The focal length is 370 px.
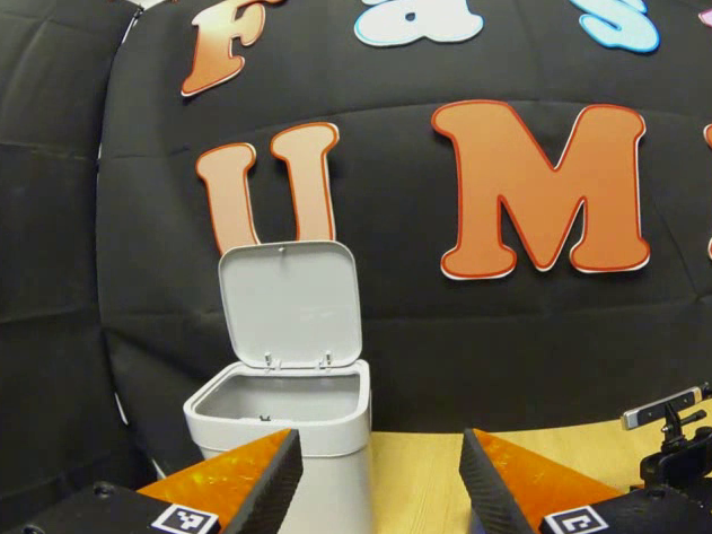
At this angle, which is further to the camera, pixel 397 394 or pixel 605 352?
pixel 397 394

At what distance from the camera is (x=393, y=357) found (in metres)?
0.672

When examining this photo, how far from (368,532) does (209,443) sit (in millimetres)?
273

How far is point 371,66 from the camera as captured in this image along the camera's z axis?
0.598 m

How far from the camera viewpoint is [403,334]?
654mm

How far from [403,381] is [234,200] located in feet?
1.793

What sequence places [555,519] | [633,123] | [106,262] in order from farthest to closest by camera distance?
[106,262], [633,123], [555,519]

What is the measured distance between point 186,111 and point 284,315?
24.73 inches

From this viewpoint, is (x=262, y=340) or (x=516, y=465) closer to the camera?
(x=516, y=465)

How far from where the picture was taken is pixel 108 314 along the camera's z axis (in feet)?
2.513

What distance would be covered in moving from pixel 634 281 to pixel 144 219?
3.463ft

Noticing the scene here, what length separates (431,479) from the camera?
57.2 centimetres

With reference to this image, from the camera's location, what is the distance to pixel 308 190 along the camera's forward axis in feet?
2.139

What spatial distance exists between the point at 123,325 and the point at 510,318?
0.887m

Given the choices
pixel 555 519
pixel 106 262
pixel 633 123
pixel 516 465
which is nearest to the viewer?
pixel 555 519

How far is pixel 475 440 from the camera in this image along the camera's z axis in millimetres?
125

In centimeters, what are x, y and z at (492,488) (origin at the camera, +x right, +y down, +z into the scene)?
(4.3, 8.2, 9.0)

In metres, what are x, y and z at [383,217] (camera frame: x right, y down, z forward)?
(0.047, -0.098, 0.621)

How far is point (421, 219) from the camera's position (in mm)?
601

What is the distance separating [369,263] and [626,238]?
1.507 feet

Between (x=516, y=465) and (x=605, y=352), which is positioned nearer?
(x=516, y=465)

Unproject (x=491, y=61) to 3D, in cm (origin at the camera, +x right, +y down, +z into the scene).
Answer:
(23.5, -42.1, 51.7)

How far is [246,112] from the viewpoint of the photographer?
69.6cm
